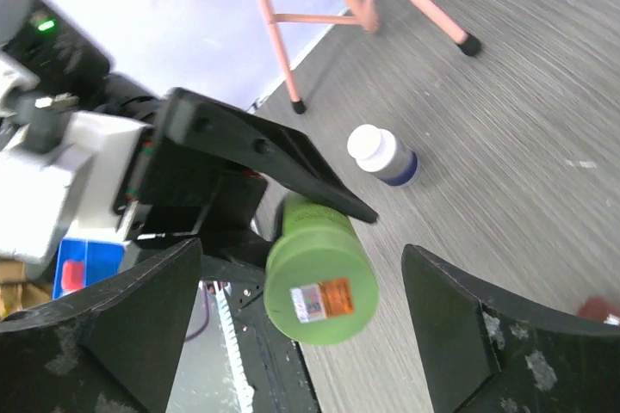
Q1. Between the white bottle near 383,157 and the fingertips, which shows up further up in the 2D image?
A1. the white bottle near 383,157

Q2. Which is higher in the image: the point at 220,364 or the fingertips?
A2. the fingertips

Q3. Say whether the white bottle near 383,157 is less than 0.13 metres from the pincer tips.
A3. no

